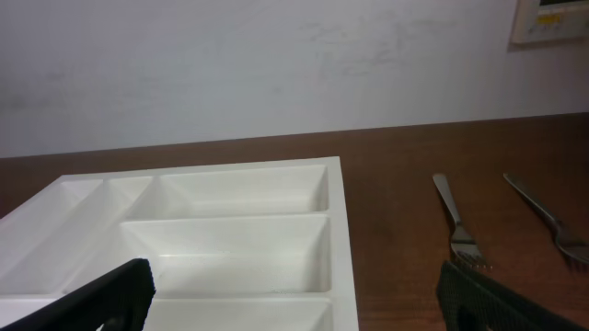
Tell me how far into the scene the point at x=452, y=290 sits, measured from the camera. 8.6 cm
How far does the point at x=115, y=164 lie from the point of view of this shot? 60.2 cm
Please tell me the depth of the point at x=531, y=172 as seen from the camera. 41.3 cm
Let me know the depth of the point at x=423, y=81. 54.8 cm
